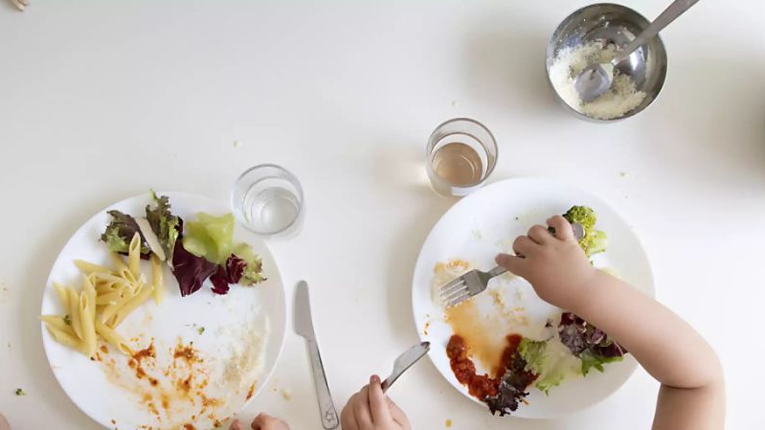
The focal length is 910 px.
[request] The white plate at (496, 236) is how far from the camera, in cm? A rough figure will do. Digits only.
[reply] 95
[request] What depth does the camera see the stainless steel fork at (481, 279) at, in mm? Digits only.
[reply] 920
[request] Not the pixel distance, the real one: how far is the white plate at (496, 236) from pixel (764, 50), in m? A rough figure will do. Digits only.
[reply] 0.36
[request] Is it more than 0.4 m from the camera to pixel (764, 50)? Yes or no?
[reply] Yes.
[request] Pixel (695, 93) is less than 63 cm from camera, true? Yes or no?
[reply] No.
